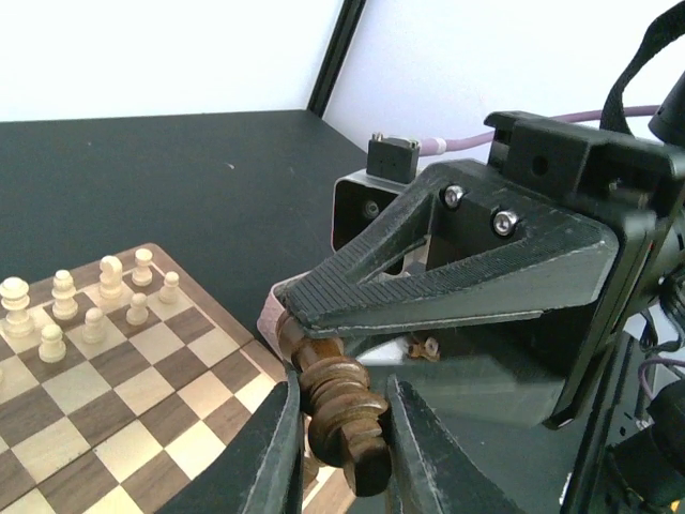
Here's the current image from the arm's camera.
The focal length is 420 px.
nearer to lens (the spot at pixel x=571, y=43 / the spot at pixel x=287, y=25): the spot at pixel x=571, y=43
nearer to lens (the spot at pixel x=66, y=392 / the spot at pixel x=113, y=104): the spot at pixel x=66, y=392
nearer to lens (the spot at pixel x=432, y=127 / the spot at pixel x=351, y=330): the spot at pixel x=351, y=330
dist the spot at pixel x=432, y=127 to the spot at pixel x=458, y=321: 73cm
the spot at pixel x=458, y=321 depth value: 10cm
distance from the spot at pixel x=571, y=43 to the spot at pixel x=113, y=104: 67cm
